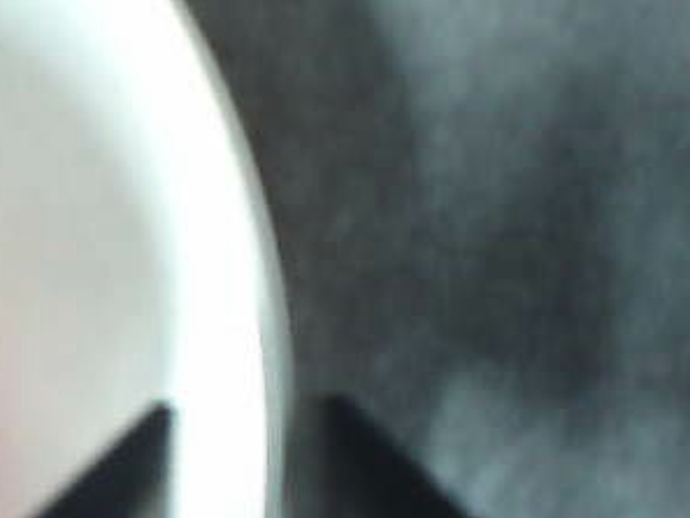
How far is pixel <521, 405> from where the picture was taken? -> 13 cm or so.
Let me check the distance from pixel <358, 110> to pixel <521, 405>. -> About 4 cm apart.
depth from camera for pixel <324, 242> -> I'd say 14 cm.
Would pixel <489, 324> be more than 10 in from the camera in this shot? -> no
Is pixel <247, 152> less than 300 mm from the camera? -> yes
